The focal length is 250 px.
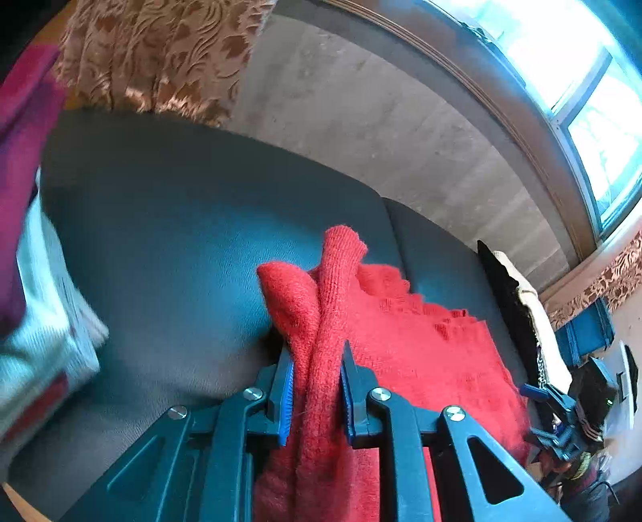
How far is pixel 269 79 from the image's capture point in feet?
1.163

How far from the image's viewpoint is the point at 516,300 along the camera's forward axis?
46.3 cm

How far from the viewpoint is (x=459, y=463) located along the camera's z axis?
4.5 cm

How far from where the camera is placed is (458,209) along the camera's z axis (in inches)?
21.96

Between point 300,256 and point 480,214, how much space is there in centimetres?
57.5

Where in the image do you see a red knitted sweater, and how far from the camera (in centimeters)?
(421, 353), 22.8 centimeters

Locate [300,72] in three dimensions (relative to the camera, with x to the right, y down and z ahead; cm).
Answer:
(-2.9, -37.9, 34.2)

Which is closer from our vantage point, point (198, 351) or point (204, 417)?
point (204, 417)

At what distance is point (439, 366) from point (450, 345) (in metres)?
0.052

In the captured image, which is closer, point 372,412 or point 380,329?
point 372,412

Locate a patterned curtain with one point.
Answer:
[161,52]

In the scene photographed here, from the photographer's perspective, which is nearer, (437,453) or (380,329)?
(437,453)

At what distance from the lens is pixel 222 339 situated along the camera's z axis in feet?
0.589

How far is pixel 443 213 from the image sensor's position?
57.1 centimetres

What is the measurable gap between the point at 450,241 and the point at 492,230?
248mm

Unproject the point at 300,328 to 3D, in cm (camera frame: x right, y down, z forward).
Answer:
(-0.7, 2.3, 11.2)

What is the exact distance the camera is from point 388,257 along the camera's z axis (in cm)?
34.6

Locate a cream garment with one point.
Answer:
[543, 328]

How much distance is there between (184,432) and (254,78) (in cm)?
52.3

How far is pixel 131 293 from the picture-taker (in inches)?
6.28
